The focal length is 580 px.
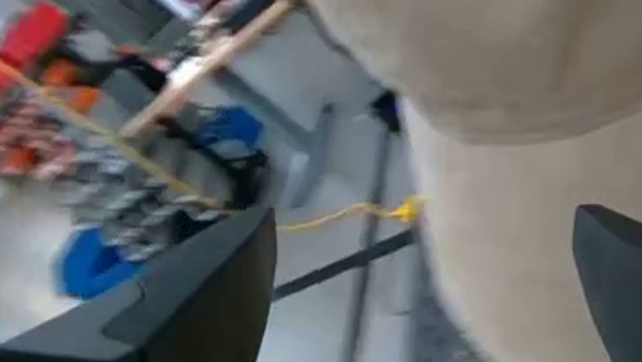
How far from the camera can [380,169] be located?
7.759ft

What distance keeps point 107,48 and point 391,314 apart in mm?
1793

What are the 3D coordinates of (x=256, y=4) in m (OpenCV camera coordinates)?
(-0.222, -0.615, 1.985)

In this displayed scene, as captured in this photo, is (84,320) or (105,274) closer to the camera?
(84,320)

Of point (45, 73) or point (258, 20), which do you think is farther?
point (45, 73)

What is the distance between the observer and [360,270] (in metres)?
2.06

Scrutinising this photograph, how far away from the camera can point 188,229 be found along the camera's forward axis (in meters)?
3.12

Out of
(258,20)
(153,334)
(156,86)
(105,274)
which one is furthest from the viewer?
(105,274)

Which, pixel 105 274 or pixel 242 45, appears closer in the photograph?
pixel 242 45

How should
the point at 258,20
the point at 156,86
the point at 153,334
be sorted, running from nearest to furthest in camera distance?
1. the point at 153,334
2. the point at 258,20
3. the point at 156,86

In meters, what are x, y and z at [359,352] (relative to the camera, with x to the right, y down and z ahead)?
(0.124, 0.529, 1.826)

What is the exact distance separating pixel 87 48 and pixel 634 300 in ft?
9.35

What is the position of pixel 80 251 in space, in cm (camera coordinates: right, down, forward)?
(-143.7, 41.4, 366.0)

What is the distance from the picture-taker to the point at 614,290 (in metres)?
0.09

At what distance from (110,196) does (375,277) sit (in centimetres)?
157.7

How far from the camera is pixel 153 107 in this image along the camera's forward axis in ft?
7.99

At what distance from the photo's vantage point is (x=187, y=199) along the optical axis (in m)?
2.83

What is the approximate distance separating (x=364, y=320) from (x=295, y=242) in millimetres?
701

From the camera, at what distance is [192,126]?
3.08 meters

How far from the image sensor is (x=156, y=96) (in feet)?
8.04

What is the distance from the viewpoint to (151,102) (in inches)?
97.02

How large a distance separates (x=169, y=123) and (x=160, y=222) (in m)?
0.54

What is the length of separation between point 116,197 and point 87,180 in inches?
6.18
